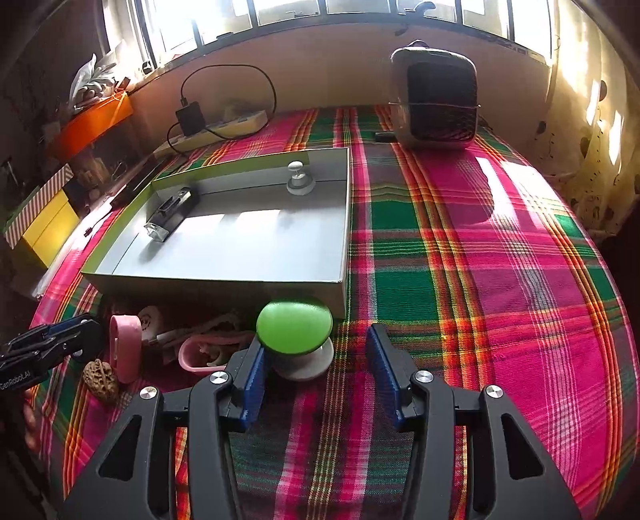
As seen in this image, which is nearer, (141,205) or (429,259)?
(429,259)

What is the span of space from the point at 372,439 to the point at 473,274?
0.120 metres

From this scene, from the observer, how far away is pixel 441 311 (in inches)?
5.11

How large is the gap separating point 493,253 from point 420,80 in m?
0.197

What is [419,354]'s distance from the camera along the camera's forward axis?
11.7 cm

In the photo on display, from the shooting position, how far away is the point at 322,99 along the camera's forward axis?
430 mm

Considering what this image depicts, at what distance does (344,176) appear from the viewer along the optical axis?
222mm

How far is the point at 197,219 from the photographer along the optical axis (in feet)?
0.731

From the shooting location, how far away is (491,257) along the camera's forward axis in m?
0.147

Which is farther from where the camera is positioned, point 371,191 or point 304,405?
point 371,191

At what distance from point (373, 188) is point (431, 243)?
8.2 cm

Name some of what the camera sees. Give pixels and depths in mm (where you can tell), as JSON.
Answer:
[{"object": "pink dish", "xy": [200, 352], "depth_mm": 119}, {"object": "small heater", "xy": [436, 104], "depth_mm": 206}, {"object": "green-topped white knob", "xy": [295, 328], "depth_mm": 102}, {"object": "walnut", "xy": [100, 378]}]

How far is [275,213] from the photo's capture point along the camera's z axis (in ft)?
0.678

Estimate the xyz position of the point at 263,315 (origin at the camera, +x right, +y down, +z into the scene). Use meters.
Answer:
(-0.024, 0.021, 0.108)

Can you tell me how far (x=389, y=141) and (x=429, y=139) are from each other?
6.2 centimetres

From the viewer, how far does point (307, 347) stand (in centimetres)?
9.5

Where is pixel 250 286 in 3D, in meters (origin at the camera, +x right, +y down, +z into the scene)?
(-0.035, 0.009, 0.124)

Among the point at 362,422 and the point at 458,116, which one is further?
the point at 458,116
